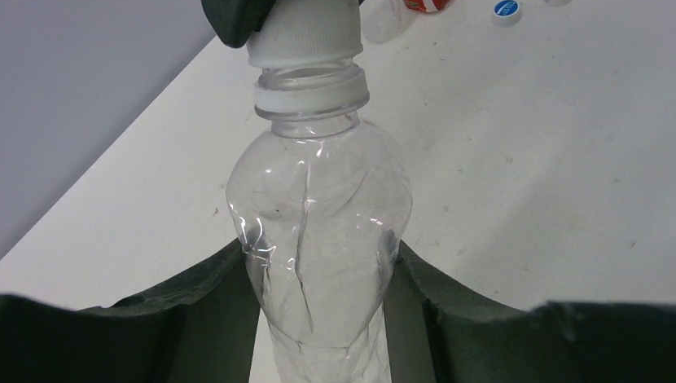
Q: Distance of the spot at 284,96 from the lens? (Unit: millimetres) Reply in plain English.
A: The spot at 284,96 has a depth from the camera of 86 mm.
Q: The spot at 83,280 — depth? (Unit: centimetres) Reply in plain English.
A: Along the camera's viewing axis, the spot at 83,280 is 48.4 cm out.
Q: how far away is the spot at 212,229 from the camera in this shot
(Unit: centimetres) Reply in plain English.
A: The camera is separated from the spot at 212,229 by 44.2 cm.
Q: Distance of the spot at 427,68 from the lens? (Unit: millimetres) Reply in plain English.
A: The estimated depth of the spot at 427,68 from the camera is 427 mm.
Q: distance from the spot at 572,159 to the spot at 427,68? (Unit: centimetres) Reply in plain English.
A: In the real scene, the spot at 572,159 and the spot at 427,68 are separated by 19.0 cm, point to point.
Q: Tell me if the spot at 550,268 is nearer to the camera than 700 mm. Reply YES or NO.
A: YES.
